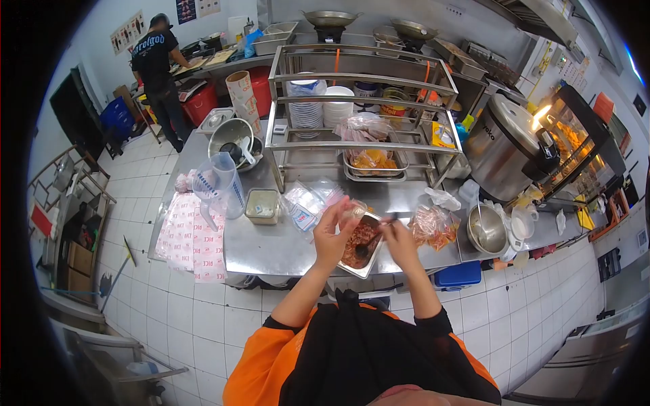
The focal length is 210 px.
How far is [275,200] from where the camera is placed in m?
0.62

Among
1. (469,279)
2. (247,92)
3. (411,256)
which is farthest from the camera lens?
(469,279)

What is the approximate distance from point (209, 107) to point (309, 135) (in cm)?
166.4

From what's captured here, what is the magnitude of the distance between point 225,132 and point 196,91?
1708mm

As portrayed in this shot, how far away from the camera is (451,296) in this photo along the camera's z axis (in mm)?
1332

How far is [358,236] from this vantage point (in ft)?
1.99

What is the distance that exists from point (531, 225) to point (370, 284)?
0.96m

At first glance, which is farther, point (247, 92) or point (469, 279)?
point (469, 279)

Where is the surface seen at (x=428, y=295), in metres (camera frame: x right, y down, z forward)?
(0.180, 0.203, 0.391)

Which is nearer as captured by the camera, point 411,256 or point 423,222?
point 411,256

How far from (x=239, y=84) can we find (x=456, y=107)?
7.597ft

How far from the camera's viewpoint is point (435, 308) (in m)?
0.39

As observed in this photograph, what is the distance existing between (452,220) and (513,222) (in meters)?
0.32

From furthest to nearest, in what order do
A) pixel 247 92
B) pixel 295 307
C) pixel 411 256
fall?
pixel 247 92 > pixel 411 256 > pixel 295 307

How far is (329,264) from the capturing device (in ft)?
1.25

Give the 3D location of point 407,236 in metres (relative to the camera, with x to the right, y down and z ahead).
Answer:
(0.133, 0.076, 0.430)

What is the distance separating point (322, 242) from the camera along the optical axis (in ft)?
1.23

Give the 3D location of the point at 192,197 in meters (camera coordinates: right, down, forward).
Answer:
(-0.592, -0.014, 0.648)

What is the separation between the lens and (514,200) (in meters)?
0.74

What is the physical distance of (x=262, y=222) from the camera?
24.54 inches

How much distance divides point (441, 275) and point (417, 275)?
67.3 centimetres

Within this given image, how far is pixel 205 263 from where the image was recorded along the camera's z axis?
0.52 meters

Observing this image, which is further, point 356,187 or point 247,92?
point 356,187
